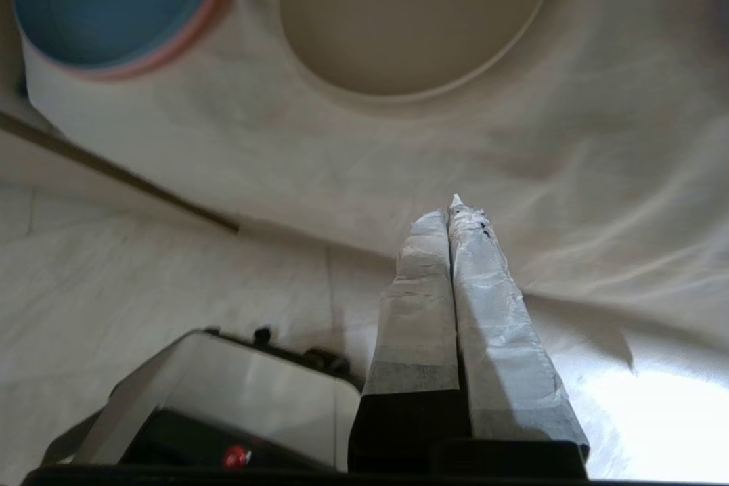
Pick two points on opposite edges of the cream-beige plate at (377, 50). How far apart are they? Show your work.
Actual span ≈ 15.5 cm
Edge pixels: (292, 50), (508, 50)
Span in pixels = 508 - 292 = 216 px
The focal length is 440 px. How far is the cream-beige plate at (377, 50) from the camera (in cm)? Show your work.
Distance from the camera = focal length * actual span / span in pixels = 440 * 15.5 / 216 = 31.6 cm
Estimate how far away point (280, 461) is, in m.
0.52
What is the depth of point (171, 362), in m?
0.56
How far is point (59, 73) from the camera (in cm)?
37.2
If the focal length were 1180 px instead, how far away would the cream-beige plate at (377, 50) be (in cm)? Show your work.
Distance from the camera = focal length * actual span / span in pixels = 1180 * 15.5 / 216 = 84.7 cm
